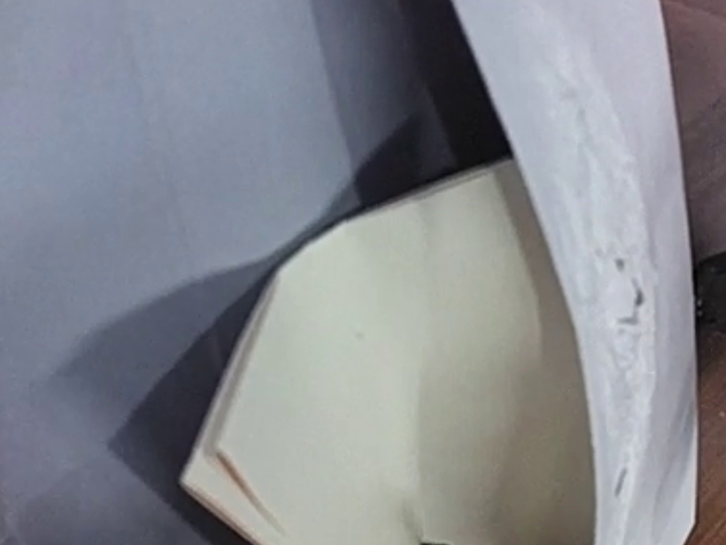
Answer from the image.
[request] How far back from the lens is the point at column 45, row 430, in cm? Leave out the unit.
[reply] 6.6
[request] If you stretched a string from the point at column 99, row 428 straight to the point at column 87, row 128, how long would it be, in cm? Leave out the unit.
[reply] 3.3
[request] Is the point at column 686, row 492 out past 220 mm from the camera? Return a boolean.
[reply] false
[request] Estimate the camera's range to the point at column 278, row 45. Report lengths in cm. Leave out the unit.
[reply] 7.5
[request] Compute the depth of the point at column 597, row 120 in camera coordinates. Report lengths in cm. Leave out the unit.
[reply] 9.9
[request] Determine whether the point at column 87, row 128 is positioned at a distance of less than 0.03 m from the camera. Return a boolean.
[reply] false
